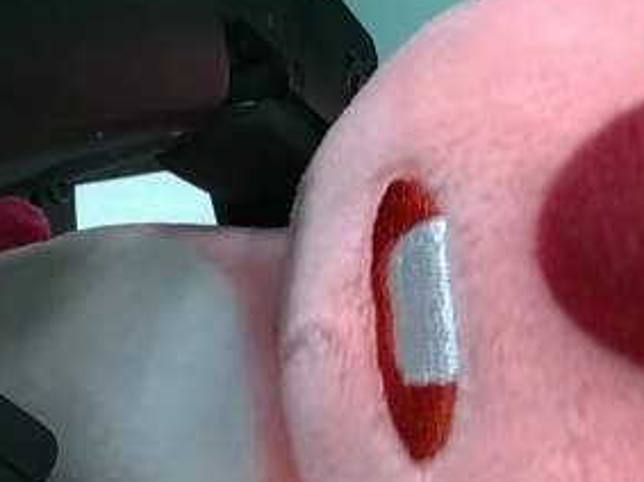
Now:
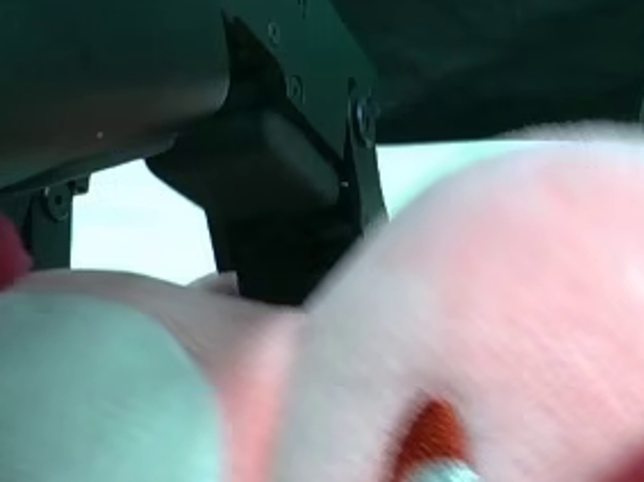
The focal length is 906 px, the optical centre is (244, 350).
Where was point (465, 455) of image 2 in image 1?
moved
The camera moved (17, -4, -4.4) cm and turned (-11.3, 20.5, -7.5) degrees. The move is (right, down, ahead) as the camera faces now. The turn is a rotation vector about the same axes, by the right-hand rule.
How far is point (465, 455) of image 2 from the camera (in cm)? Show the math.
In image 1: it moved, so can't triangulate
Depth by eye ≈ 7.2 cm
